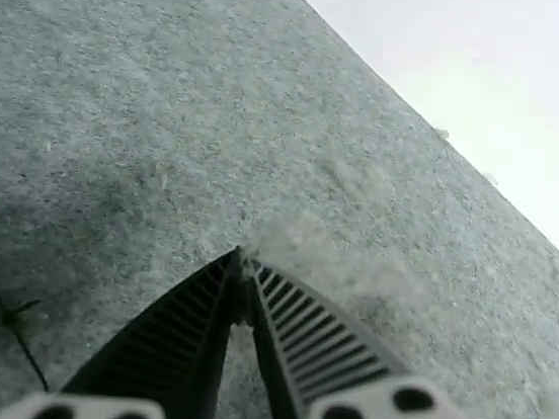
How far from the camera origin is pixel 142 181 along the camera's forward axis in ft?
0.737

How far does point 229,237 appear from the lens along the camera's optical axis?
23.5 centimetres

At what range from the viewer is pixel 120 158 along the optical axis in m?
0.225

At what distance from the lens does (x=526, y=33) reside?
375 millimetres

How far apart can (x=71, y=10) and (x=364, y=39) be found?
0.271 m

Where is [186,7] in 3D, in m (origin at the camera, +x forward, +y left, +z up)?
(0.328, 0.067, 0.147)

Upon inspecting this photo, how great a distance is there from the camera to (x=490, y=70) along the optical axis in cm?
39.9

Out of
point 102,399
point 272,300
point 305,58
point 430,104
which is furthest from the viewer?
point 430,104

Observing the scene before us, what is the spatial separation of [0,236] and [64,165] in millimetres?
44

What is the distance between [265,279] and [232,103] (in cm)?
19.8

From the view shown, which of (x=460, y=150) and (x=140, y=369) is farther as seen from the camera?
(x=460, y=150)

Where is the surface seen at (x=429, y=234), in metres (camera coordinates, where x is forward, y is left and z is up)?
(0.338, -0.110, -0.018)

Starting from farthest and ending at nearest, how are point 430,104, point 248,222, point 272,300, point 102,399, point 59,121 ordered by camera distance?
1. point 430,104
2. point 248,222
3. point 59,121
4. point 272,300
5. point 102,399

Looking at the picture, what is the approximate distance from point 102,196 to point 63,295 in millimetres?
50

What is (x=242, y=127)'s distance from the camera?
28.9 cm

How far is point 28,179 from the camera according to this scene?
0.194 m

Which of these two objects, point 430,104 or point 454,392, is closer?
point 454,392

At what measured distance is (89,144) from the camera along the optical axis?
22.0cm

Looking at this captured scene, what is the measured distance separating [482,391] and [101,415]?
0.264 meters

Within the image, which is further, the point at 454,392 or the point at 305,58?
the point at 305,58

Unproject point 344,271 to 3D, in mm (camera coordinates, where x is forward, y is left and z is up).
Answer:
(267, -38, -36)

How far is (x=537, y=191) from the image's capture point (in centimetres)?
42.6

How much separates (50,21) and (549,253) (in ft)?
1.431
